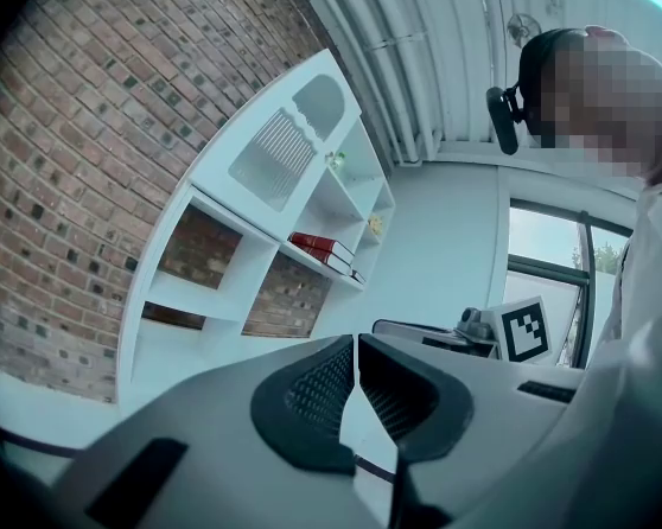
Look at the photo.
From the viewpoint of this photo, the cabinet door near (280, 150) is 17 inches away.
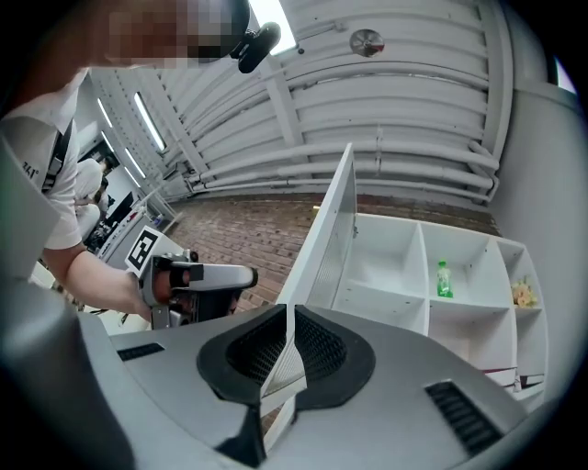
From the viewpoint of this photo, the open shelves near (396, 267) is 23 inches away.
